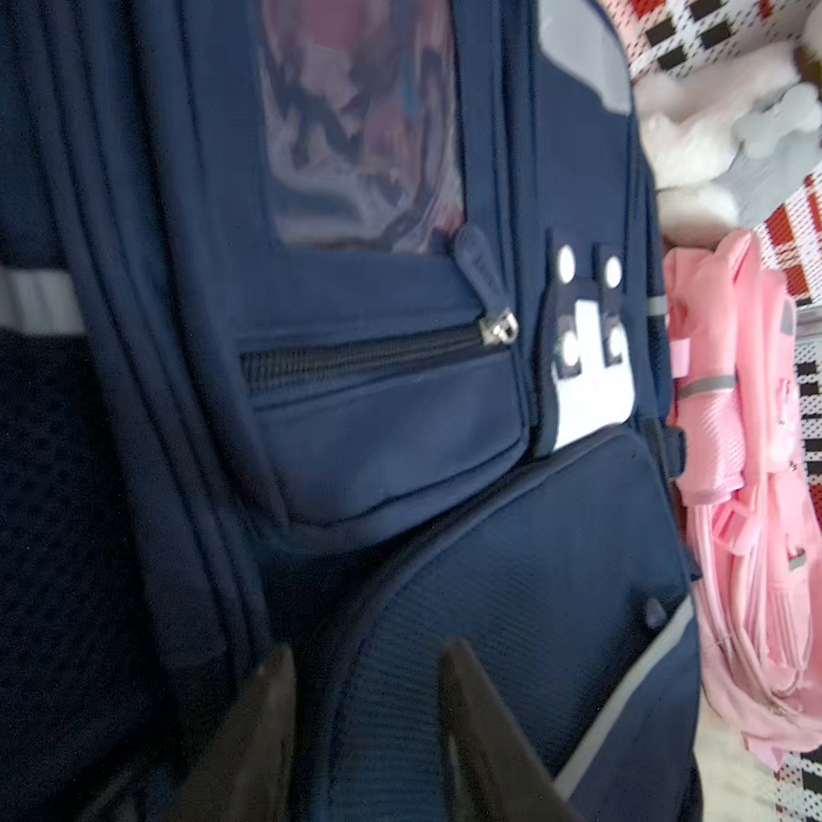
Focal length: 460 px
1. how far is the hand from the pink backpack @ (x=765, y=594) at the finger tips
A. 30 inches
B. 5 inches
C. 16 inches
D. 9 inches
C
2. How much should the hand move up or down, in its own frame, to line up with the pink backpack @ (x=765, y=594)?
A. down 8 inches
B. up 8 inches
A
